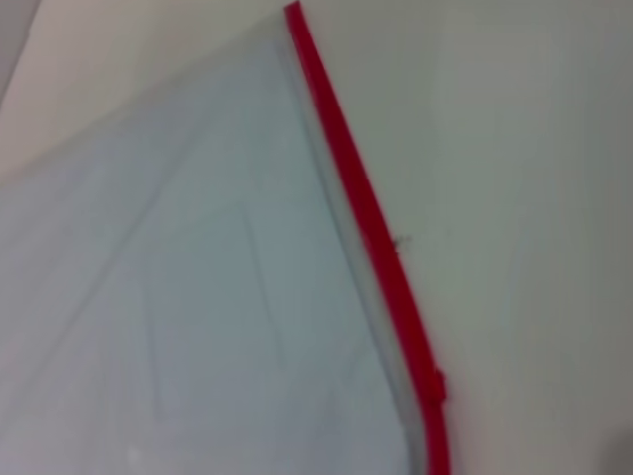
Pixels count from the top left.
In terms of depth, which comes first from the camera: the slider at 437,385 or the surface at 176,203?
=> The slider at 437,385
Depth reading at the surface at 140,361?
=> 0.341 m
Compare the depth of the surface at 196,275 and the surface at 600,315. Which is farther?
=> The surface at 196,275
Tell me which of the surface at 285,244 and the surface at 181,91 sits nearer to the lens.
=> The surface at 285,244
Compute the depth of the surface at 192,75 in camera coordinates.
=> 0.399 m
